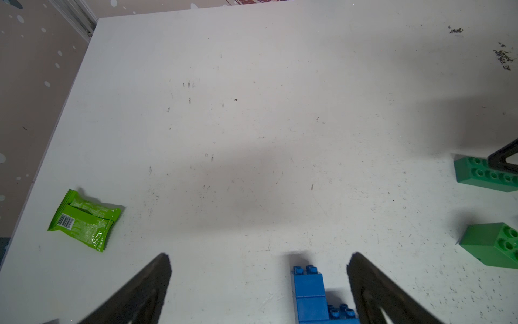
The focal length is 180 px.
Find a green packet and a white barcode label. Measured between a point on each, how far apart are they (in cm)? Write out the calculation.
Green packet: pixel (85, 219), depth ≈ 24.6 cm
White barcode label: pixel (65, 222), depth ≈ 24.6 cm
Offset across the image ≈ 2.7 cm
Depth offset = 24.6 - 24.6 = 0.0 cm
Straight-line distance = √(offset across the image² + depth offset²) = √(2.7² + 0.0²) = 2.7 cm
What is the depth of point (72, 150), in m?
0.305
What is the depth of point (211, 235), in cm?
24.7
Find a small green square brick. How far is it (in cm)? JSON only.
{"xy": [470, 173], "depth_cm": 24.6}
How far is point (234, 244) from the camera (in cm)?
24.2
